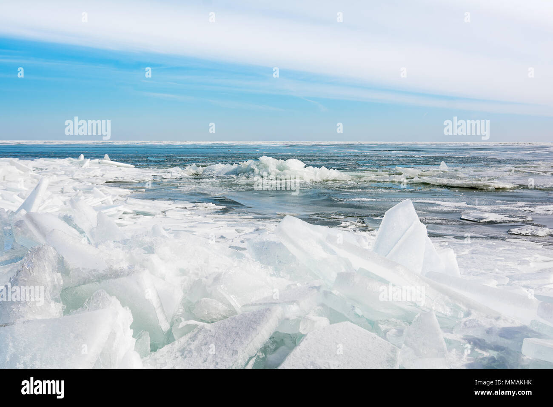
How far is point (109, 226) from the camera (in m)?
3.20
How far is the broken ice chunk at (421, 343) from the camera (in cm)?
181.2
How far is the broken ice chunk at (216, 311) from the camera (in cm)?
211.9
